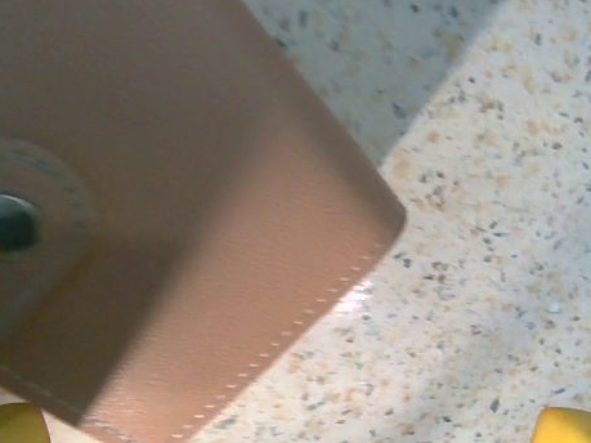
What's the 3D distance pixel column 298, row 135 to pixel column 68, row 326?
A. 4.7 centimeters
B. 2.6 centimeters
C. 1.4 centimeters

A. 4.7 centimeters

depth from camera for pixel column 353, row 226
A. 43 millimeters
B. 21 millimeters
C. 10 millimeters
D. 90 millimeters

D. 90 millimeters

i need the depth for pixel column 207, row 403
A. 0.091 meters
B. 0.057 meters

A. 0.091 meters

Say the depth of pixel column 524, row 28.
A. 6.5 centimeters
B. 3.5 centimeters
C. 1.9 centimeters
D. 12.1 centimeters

D. 12.1 centimeters

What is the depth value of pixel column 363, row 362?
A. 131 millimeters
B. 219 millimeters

A. 131 millimeters

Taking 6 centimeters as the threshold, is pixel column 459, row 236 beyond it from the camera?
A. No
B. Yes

B. Yes

